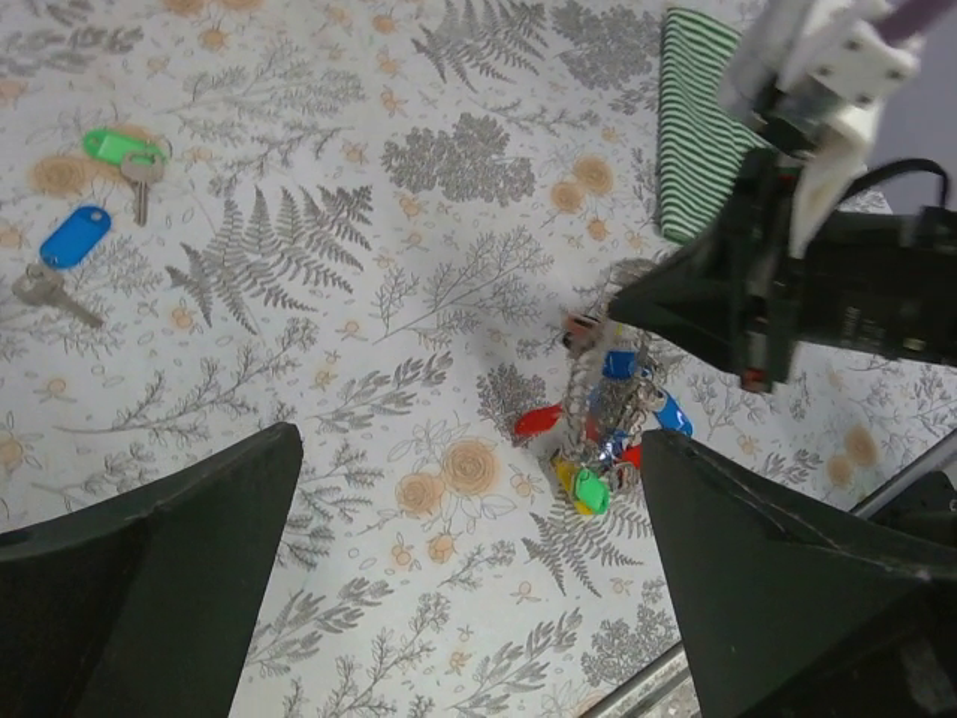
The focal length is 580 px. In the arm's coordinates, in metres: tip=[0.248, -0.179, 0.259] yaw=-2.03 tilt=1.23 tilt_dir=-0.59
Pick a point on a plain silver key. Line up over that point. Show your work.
Plain silver key: pixel (38, 287)
Going straight down, the gripper lands at: (335, 516)
Error right in the picture ≈ -0.188 m
Error up in the picture ≈ 0.127 m
Picture right, in the arm's axes = (cos(yaw), sin(yaw)) = (cos(-2.03), sin(-2.03)) = (-0.443, -0.896)
Picture up, in the arm's axes = (-sin(yaw), cos(yaw)) = (0.896, -0.443)
Move = error right × picture right + error up × picture up = -0.188 × (-0.443, -0.896) + 0.127 × (0.896, -0.443) = (0.197, 0.112) m
Goal = tip + move = (0.248, -0.179) + (0.197, 0.112) = (0.445, -0.067) m
Length of the move = √(0.197² + 0.112²) = 0.227 m
Lined up to begin with (within 0.02 m)? 0.227 ≥ 0.02, so no
